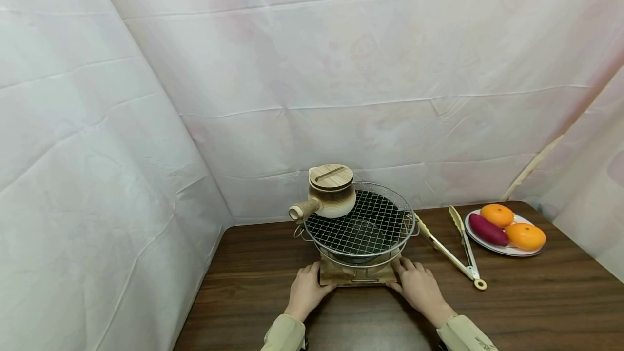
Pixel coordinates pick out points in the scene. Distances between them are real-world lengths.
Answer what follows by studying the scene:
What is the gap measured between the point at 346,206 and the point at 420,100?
310mm

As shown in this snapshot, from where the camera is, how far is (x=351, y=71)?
450 mm

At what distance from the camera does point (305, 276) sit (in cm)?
51.9

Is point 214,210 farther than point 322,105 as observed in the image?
Yes

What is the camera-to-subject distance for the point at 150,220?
0.45 meters

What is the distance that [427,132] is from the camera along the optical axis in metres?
0.55

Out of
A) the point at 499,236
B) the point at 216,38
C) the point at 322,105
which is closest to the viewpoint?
the point at 216,38

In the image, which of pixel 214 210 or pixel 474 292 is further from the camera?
pixel 214 210

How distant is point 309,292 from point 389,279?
0.20m

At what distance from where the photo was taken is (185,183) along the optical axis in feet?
1.86

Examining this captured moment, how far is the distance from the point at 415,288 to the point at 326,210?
0.818ft

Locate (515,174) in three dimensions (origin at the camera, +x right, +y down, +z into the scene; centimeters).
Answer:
(56.9, 0.0, 64.0)

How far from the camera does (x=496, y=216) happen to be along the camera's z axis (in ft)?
2.05

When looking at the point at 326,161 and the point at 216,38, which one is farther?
the point at 326,161

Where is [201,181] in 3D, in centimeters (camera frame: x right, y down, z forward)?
(-30.3, 1.9, 61.3)

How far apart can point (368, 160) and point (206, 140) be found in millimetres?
422

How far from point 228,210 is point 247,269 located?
0.23 m

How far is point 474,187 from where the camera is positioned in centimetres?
67.0

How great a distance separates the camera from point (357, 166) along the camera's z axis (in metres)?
0.62

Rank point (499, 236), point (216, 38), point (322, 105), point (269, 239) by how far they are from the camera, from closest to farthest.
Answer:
point (216, 38)
point (322, 105)
point (499, 236)
point (269, 239)

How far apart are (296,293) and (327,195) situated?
9.51 inches

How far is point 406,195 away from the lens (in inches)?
27.51

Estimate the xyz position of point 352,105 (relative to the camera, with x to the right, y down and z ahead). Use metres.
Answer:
(0.085, -0.170, 0.499)
